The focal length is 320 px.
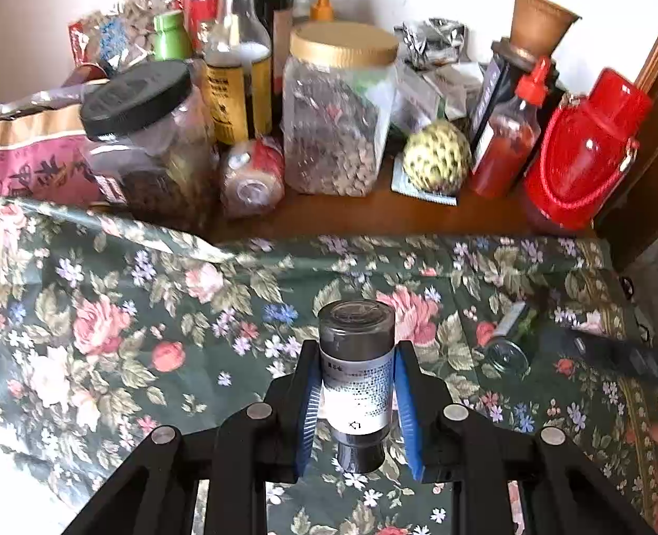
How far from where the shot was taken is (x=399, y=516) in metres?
0.17

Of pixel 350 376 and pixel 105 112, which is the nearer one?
pixel 350 376

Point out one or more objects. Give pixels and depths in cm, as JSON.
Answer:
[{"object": "small dark labelled bottle", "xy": [356, 379], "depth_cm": 10.5}, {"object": "floral tablecloth", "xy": [96, 352], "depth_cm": 21.4}]

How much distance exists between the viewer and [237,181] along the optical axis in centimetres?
26.5

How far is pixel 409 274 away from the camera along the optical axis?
0.27m

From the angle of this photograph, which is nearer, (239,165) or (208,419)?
(208,419)

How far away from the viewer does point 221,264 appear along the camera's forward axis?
26.6 cm

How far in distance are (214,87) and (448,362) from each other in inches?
12.64

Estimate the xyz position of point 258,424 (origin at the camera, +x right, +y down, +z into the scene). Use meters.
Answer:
(-0.018, 0.038, 0.070)

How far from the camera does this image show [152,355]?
0.717 ft

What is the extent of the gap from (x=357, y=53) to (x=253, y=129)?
148 millimetres

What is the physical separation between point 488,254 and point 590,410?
0.18 metres

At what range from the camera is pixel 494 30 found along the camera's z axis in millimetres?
396

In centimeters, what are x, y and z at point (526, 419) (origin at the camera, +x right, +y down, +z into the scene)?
(15.5, 12.2, 20.1)

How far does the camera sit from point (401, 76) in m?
0.33

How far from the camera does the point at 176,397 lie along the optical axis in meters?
0.20

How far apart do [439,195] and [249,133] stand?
21.3cm

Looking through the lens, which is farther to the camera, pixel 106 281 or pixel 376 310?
pixel 106 281
